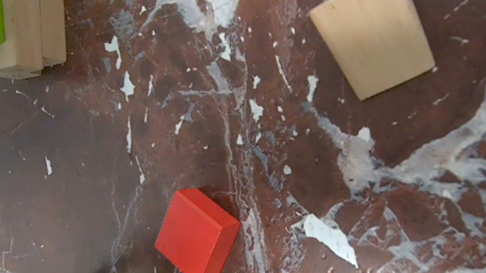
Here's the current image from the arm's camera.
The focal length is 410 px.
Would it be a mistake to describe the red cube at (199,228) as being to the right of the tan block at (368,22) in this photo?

yes

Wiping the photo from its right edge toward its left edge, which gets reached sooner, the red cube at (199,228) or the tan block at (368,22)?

the tan block

